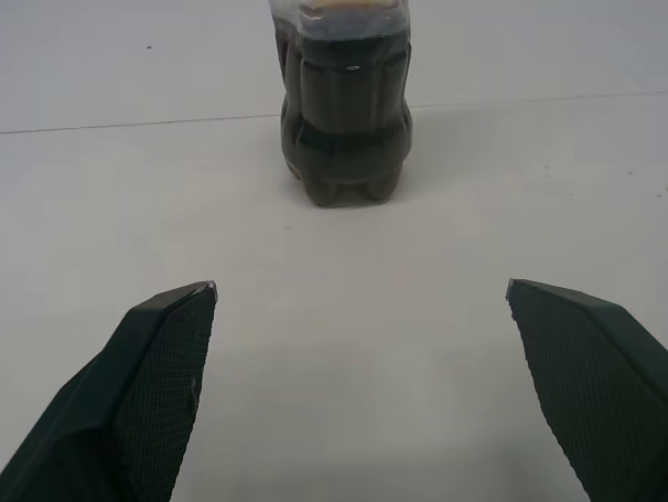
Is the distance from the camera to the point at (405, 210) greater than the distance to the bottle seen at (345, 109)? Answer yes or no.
yes
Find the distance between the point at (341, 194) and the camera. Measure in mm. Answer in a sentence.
From the viewpoint of this photo, the point at (341, 194) is 214 mm away.
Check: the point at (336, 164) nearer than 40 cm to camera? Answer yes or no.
yes
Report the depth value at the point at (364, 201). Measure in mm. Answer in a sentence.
From the viewpoint of this photo, the point at (364, 201) is 215 mm away.
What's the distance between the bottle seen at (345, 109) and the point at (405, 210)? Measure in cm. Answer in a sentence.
Measured point to point, the bottle seen at (345, 109) and the point at (405, 210) are 6.1 cm apart.
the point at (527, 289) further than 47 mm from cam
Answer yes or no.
yes
